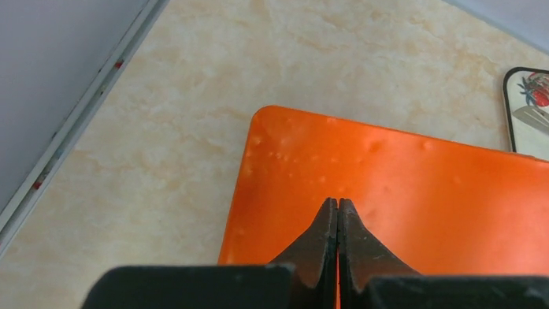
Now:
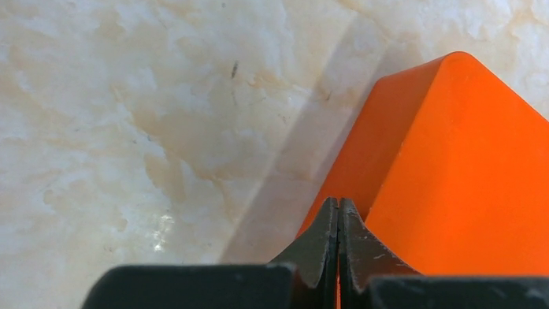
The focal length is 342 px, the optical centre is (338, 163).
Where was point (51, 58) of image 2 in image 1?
[200, 191]
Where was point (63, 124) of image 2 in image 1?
[206, 215]
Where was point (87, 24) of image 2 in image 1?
[211, 175]
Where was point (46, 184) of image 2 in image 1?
[203, 240]
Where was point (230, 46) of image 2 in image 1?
hidden
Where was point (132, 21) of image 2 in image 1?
[226, 169]
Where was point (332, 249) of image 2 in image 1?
on the gripper
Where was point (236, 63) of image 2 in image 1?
hidden
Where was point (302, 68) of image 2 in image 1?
hidden
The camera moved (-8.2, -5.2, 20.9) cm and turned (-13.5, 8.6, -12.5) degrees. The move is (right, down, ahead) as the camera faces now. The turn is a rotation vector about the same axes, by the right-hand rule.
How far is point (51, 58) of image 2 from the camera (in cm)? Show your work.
Same point in image 1: (200, 191)
Lens distortion: small
With the camera's turn undone = (200, 191) rotated by (13.5, -8.6, 12.5) degrees = (139, 70)
Disparity in x = 139 − 51 = 88 px
Pixels from centre = 139 − 338 = -199 px
Depth = (focal length × move right − pixels from centre × move ahead) / disparity = (342 × (-8.2) − (-199) × 20.9) / 88 = (-2804.4 − (-4159.1)) / 88 = 1354.7 / 88 = 15.4 cm
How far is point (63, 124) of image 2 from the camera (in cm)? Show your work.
Same point in image 1: (206, 215)
Lens distortion: small
With the camera's turn undone = (206, 215) rotated by (13.5, -8.6, 12.5) degrees = (143, 97)
Disparity in x = 143 − 63 = 80 px
Pixels from centre = 143 − 338 = -195 px
Depth = (focal length × move right − pixels from centre × move ahead) / disparity = (342 × (-8.2) − (-195) × 20.9) / 80 = (-2804.4 − (-4075.5)) / 80 = 1271.1 / 80 = 15.9 cm
